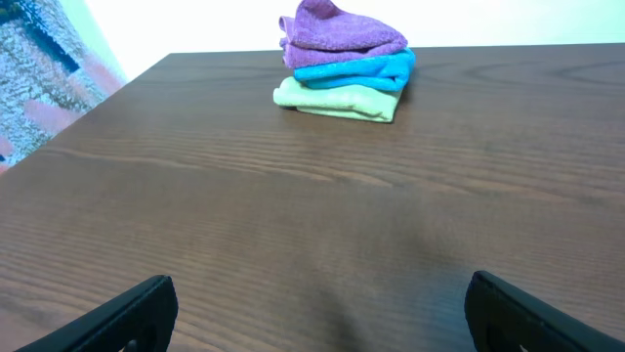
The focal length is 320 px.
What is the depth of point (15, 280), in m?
0.289
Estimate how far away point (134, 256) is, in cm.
29.1
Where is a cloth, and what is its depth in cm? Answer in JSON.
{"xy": [353, 102], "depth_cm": 38.4}
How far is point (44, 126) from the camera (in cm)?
66.6
